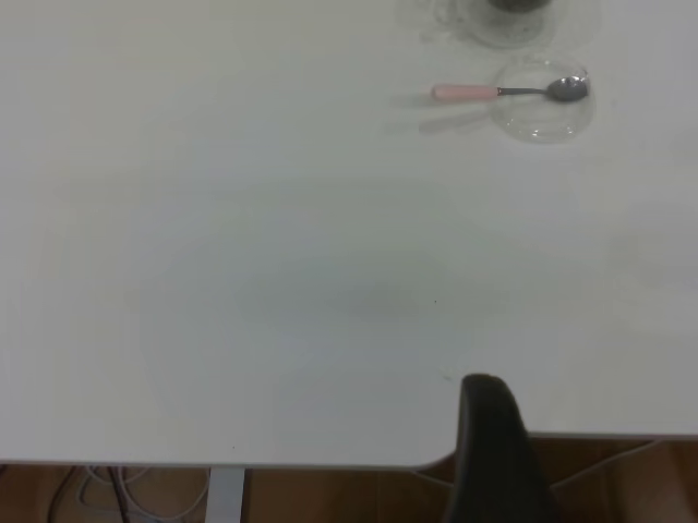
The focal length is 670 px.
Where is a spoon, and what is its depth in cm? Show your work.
Pixel: (565, 89)
Endpoints: (432, 89), (588, 89)
Span in pixels = 588 - 432 = 156 px
Actual span: about 13.1 cm
Distance from the camera = focal length * actual span / span in pixels = 670 * 13.1 / 156 = 56.3 cm
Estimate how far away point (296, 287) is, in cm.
50.1
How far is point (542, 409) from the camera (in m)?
0.462
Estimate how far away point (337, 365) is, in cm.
47.6
